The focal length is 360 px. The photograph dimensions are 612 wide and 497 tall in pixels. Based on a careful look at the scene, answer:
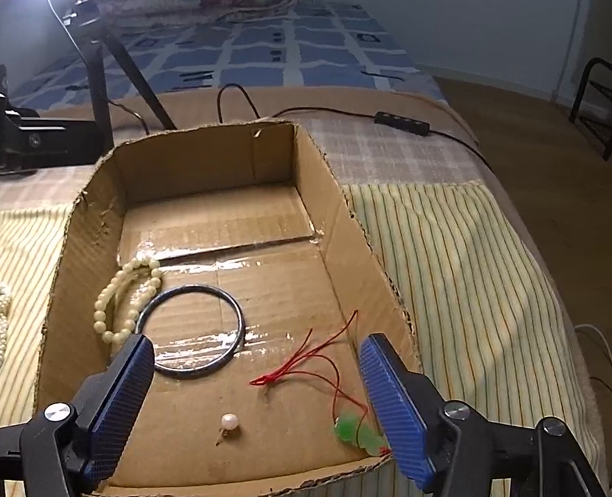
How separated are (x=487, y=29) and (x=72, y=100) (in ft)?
5.527

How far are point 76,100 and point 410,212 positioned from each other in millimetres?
580

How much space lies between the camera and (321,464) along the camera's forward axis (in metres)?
0.164

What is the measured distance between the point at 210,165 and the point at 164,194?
0.160ft

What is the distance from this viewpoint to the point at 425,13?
1289mm

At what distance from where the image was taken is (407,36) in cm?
137.1

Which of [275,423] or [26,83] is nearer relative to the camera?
[275,423]

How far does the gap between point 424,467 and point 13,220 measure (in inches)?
15.74

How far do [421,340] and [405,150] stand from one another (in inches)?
9.21

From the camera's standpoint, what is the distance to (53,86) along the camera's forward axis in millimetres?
610

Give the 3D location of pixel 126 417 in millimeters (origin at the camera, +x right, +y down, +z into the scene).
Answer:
(-46, 46, 80)

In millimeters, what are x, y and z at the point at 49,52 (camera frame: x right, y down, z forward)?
(-753, -604, 771)

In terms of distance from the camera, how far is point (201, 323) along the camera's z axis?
0.220m

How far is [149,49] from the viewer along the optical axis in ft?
2.387

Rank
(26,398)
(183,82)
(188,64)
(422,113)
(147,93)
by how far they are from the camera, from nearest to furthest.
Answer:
(26,398) → (147,93) → (422,113) → (183,82) → (188,64)

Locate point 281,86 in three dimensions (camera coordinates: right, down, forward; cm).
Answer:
(-3.0, -23.8, 49.5)

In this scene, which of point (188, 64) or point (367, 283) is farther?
point (188, 64)

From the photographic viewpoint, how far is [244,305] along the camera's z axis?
23.3 centimetres

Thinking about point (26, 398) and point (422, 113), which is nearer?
point (26, 398)

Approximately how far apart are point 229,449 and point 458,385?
140 mm

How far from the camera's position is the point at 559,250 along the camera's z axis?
2.591 ft

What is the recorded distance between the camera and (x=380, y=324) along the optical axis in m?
0.183

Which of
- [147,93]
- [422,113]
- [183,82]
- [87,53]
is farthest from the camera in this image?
[183,82]
